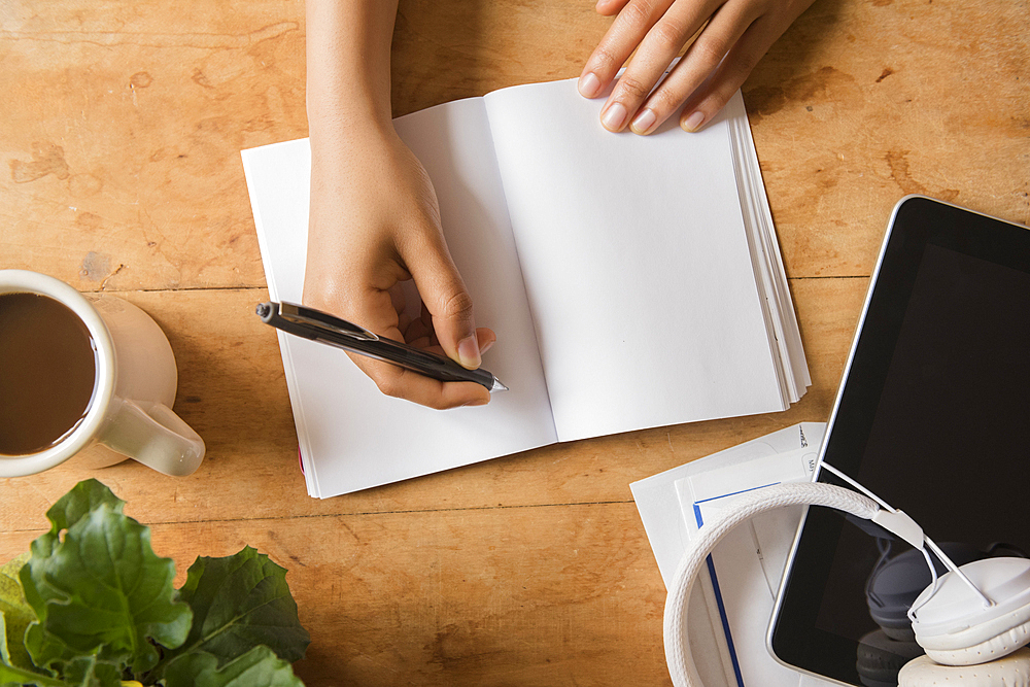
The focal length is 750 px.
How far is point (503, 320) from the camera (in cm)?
49.6
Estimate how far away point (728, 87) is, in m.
0.50
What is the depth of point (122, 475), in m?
0.49
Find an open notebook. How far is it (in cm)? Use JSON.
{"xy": [555, 286], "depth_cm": 49.1}
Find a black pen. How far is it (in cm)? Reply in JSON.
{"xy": [369, 343], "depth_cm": 39.3}
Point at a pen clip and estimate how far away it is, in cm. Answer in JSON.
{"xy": [323, 321], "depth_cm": 35.0}
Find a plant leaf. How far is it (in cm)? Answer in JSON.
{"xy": [99, 587], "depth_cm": 30.5}
